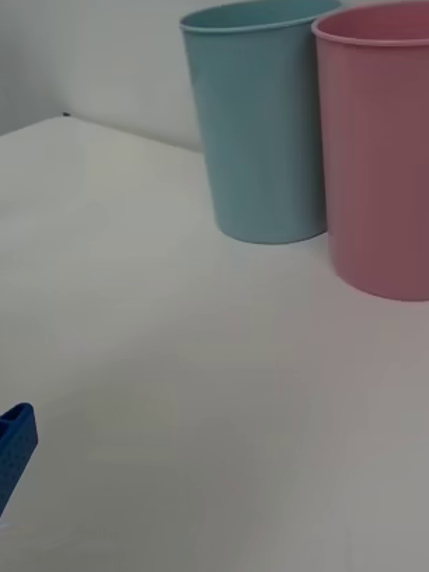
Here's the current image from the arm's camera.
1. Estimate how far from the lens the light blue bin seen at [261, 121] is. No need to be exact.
51 cm
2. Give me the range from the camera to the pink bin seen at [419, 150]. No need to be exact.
40 cm
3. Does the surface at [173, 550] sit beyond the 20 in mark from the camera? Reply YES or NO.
NO
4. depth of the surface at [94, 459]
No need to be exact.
39 cm
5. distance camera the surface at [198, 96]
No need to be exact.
54 cm
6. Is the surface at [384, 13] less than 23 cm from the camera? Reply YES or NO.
NO
